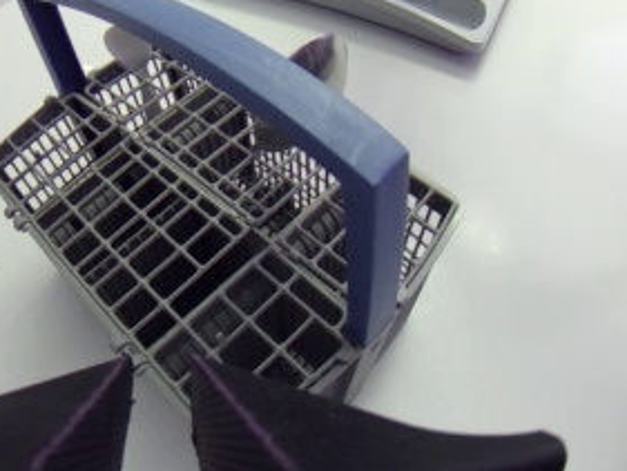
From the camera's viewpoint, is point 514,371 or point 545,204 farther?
point 545,204

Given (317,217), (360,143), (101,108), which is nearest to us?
(360,143)

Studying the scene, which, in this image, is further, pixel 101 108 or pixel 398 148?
pixel 101 108

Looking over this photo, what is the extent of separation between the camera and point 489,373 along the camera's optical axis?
30.5 centimetres

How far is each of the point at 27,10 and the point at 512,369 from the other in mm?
350

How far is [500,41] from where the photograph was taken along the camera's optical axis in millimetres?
485

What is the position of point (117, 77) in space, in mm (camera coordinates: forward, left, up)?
(276, 114, 97)

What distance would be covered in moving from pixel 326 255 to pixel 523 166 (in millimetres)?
259

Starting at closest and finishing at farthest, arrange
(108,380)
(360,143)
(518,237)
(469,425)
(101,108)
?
(108,380) < (360,143) < (101,108) < (469,425) < (518,237)

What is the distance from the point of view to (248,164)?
0.779 ft

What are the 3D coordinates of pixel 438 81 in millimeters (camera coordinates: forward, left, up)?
(446, -122, 138)

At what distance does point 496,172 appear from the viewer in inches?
15.35

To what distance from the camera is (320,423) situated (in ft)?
0.211

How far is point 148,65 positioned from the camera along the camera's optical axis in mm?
281

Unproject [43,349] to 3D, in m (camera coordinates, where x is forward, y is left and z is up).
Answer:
(0.305, 0.181, -0.080)

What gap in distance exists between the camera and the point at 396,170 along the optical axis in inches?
5.01

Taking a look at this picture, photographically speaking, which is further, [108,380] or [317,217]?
[317,217]

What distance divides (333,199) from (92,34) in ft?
1.407

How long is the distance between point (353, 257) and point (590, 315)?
265 mm

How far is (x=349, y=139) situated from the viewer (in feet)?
0.413

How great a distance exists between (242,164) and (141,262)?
6.8cm

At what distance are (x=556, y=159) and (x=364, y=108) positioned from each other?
0.575 ft

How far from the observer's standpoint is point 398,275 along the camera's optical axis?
16.8cm
